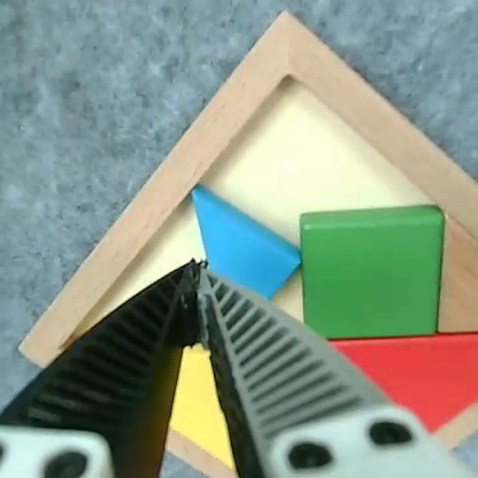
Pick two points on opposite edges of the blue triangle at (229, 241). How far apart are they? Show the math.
Real size ≈ 2.8 cm
Endpoints: (197, 221), (286, 279)
Size in the image = √((286 − 197)² + (279 − 221)²) = 106 px
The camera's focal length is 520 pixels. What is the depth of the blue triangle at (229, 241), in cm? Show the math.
Depth = focal length × real size ÷ size in the image = 520 × 2.8 ÷ 106 = 13.7 cm
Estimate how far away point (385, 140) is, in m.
0.127
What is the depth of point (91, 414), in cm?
8.3
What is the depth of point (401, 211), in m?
0.133
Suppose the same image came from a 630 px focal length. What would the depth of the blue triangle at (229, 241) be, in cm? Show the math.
Depth = focal length × real size ÷ size in the image = 630 × 2.8 ÷ 106 = 16.6 cm
